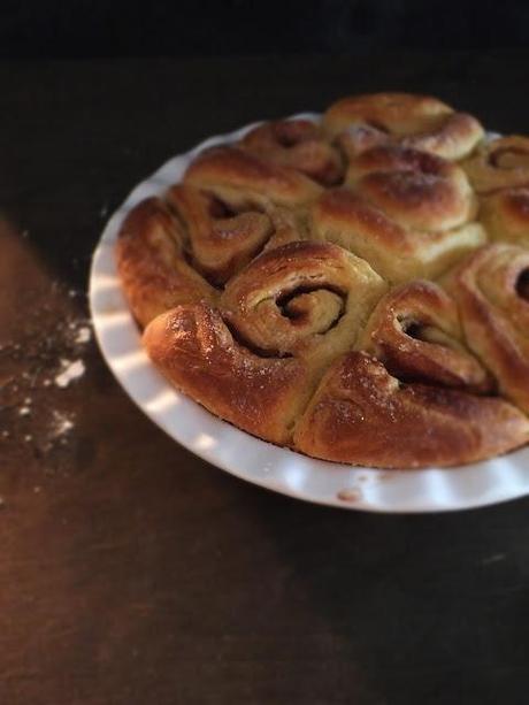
Query: what depth is the swirled pastry roll at (268,335) at
I need it in mm.
Result: 506 millimetres
